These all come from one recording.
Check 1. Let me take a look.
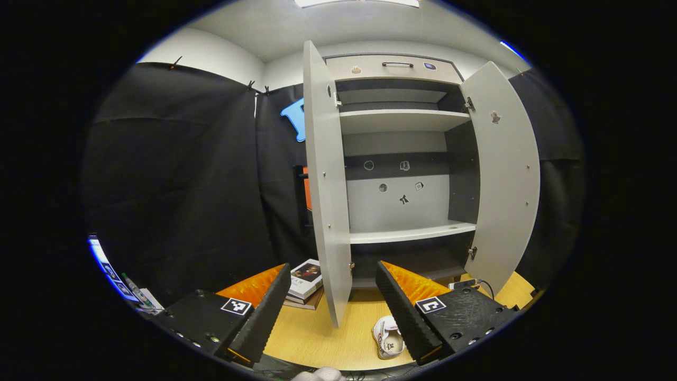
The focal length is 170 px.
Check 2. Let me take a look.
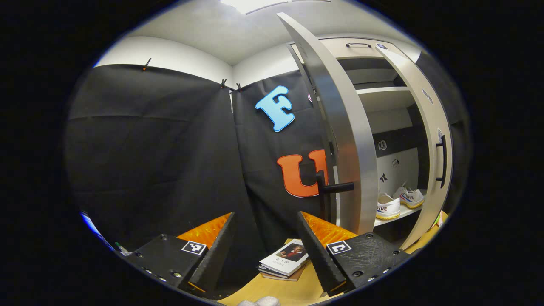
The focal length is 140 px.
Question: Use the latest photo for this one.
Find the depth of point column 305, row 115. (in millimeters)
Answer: Depth: 780 mm.

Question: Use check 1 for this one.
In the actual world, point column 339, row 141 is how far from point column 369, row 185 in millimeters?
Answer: About 352 mm apart.

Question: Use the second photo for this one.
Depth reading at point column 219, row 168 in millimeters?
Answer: That's 729 mm.

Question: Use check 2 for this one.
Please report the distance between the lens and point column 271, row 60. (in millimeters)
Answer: About 1191 mm from the camera.

